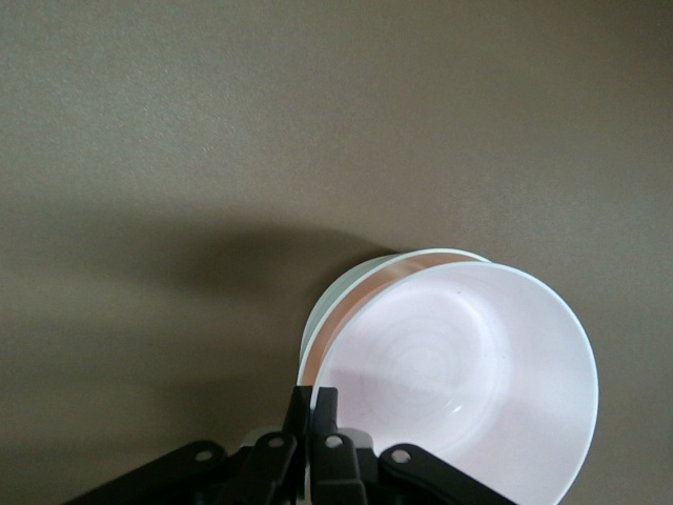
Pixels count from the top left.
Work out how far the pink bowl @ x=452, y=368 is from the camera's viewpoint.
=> 8.0 inches.
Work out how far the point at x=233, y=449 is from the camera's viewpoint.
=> 8.3 inches.
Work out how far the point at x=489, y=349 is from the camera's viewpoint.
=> 7.9 inches.
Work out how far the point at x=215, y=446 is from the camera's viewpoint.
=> 4.5 inches.
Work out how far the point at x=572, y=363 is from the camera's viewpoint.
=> 6.6 inches.
